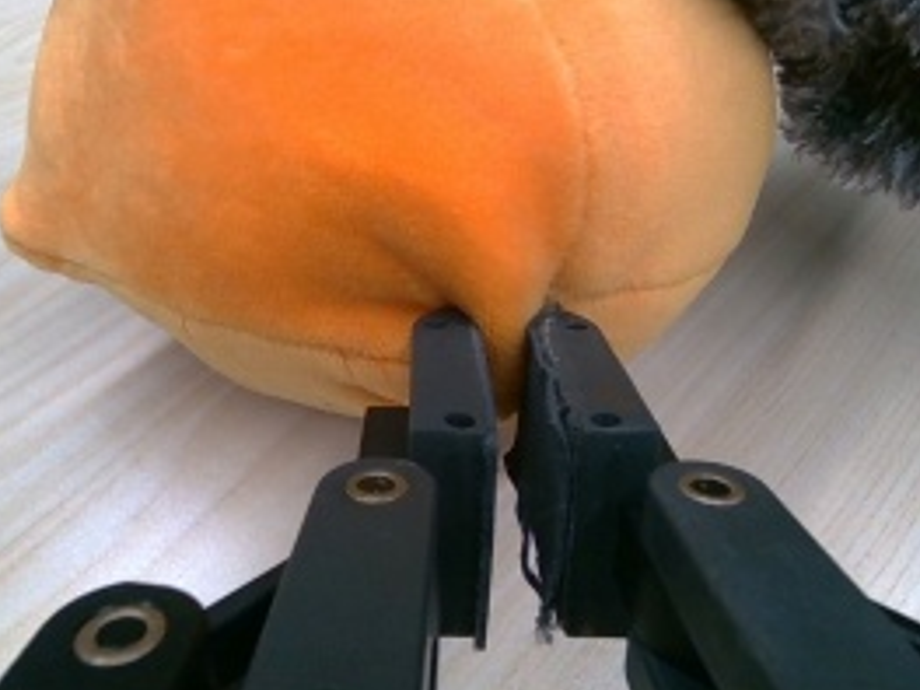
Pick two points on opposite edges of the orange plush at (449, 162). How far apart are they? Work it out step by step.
True size ~ 12.3 cm
Edges: (26, 162), (764, 162)
Size in pixels = 764 - 26 = 738 px
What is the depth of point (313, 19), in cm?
8.9
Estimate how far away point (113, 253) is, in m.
0.123
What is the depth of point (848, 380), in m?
0.179
